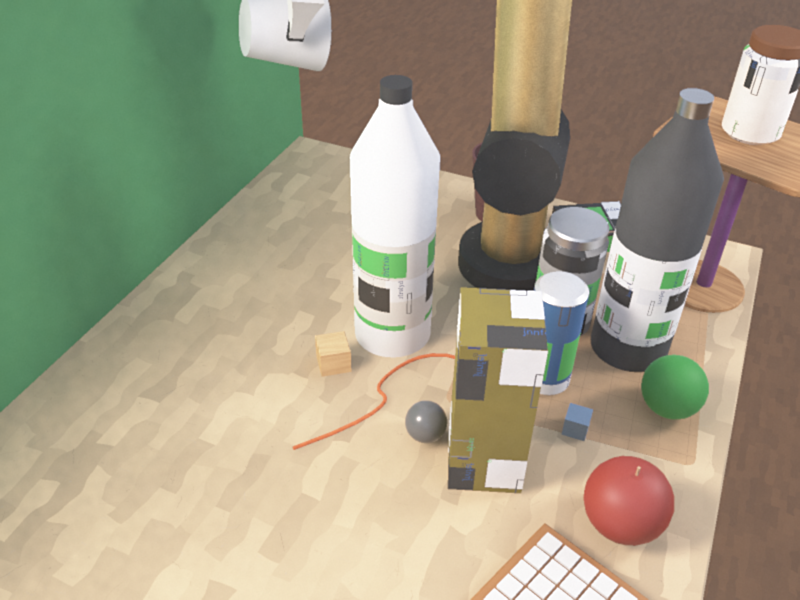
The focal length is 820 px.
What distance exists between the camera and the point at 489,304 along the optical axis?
0.700m

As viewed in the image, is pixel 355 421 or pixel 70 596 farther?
pixel 355 421

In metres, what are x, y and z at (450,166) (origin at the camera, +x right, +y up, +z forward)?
(0.155, 0.409, 2.510)

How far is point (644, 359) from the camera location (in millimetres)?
897

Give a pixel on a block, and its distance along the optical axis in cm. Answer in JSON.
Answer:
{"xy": [333, 353], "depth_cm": 87.8}

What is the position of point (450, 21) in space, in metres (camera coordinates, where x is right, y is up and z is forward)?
(0.208, 1.145, 3.371)

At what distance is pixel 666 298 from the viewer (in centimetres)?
84.0

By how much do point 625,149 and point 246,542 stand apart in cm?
216.8

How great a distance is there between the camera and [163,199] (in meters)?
1.011

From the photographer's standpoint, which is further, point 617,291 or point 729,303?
point 729,303

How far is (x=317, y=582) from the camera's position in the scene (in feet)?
2.330

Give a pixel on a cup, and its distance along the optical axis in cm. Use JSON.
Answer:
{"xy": [272, 33], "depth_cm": 88.3}

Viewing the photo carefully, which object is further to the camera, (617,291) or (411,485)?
(617,291)

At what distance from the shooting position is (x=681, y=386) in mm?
815

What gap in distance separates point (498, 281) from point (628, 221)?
213 mm

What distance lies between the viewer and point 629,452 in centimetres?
82.4

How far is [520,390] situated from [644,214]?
0.750 feet

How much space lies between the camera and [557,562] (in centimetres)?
71.3

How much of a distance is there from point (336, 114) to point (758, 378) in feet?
5.186
